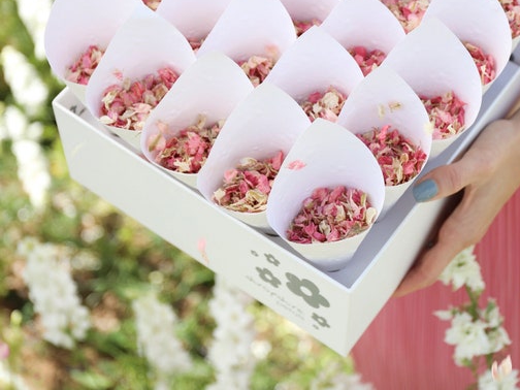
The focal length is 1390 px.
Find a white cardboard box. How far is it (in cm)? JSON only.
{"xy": [271, 254], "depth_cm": 118.1}
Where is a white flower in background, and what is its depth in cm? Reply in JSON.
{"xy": [54, 293], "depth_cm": 158.1}
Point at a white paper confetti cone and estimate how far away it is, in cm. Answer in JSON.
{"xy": [321, 171], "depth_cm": 114.4}
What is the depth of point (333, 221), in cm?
113.9
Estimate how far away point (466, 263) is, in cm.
129.4
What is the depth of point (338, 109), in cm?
120.7
